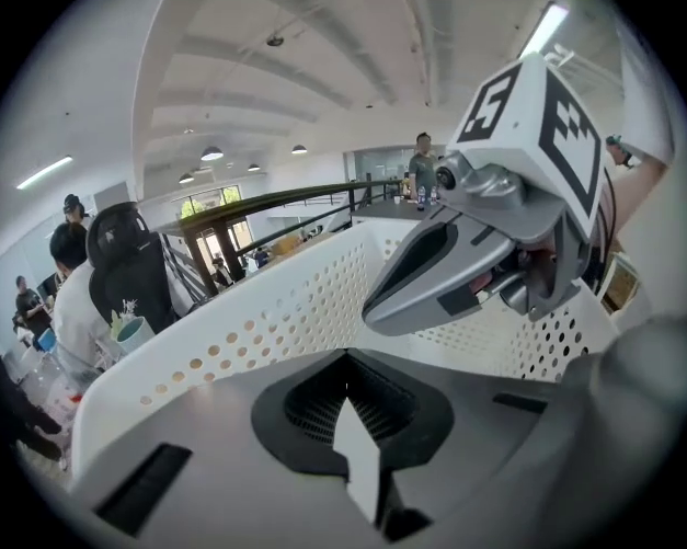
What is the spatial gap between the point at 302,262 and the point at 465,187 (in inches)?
5.96

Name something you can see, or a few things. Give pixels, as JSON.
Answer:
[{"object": "cup", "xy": [132, 333]}, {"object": "basket wall", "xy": [270, 322]}]

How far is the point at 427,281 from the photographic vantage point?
8.6 centimetres

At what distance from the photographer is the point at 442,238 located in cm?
11.2

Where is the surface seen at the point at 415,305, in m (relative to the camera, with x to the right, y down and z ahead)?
(0.040, 0.017, 0.087)

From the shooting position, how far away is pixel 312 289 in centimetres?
18.5

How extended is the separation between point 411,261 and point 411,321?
0.050 m

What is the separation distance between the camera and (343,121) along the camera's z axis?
433.9 cm

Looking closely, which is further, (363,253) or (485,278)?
(363,253)

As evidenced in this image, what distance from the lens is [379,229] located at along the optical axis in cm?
25.0

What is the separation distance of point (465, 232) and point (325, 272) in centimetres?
14.9

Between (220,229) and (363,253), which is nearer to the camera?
(363,253)

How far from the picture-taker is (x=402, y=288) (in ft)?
0.328

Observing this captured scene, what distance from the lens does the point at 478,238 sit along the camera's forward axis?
0.234 ft

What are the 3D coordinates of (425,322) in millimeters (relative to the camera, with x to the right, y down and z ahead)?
(51, 30, 95)

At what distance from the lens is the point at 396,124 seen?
156.04 inches

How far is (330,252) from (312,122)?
7.107m

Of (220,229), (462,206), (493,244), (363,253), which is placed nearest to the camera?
(493,244)
